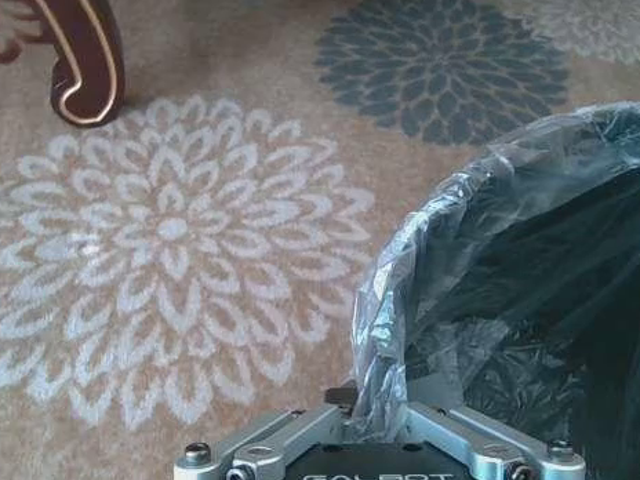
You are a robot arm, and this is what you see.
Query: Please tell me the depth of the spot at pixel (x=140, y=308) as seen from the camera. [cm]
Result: 54.1
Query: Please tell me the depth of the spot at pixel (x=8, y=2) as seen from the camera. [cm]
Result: 86.7
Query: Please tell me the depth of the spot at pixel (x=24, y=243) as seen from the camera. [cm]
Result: 58.5
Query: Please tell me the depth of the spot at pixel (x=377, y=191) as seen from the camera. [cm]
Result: 65.2
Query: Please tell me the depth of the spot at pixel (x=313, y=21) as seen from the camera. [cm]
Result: 86.9
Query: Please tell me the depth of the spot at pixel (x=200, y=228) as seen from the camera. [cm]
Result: 60.6
